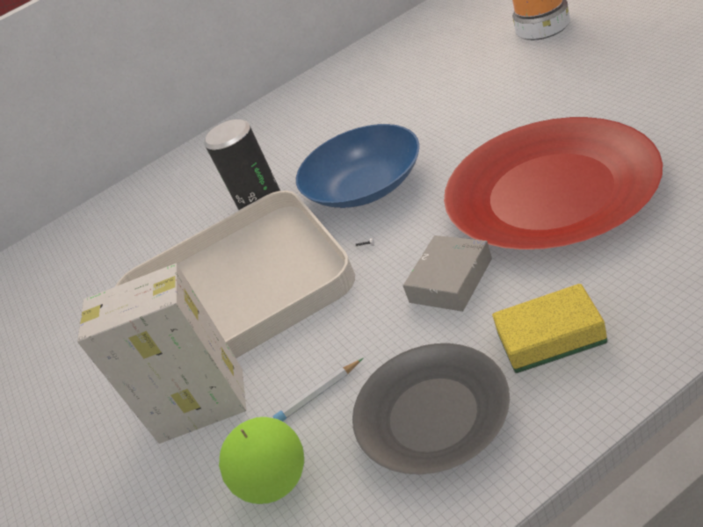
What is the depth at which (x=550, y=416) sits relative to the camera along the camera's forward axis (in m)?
0.67

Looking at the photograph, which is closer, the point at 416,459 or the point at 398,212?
the point at 416,459

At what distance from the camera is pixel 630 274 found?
30.17 inches

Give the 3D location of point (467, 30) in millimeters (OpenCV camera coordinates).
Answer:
(196, -393, 1287)

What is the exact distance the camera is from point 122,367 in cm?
72.8

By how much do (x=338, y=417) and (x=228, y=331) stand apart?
210 mm

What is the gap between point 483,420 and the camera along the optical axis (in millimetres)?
681

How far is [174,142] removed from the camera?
1.30m

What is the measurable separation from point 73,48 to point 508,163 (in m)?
0.68

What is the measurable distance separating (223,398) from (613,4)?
0.87 metres

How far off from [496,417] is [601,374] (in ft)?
0.35

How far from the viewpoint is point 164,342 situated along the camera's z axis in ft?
2.36

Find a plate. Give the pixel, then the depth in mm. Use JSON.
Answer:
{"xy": [431, 408], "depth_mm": 716}

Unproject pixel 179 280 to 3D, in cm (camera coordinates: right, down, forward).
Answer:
(-16.5, 1.6, 73.3)

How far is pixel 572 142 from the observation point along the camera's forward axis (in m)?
0.94

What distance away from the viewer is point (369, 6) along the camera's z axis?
4.533 feet

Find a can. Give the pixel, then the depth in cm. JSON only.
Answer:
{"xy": [240, 162], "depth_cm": 100.9}

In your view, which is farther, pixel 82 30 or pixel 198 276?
pixel 82 30
